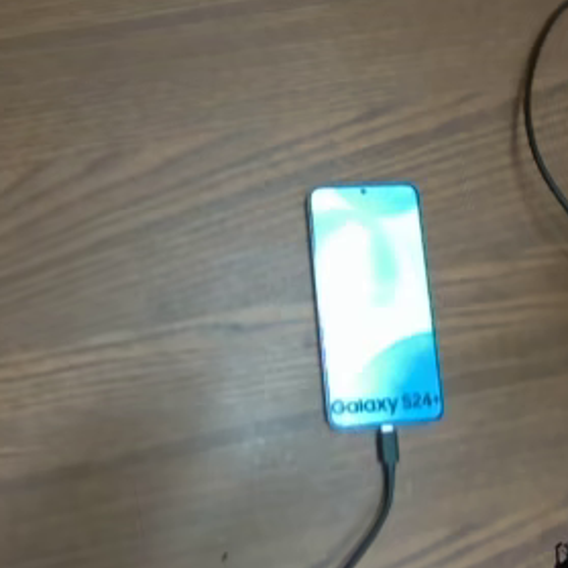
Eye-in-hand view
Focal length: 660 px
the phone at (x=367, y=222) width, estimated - 0.073 metres
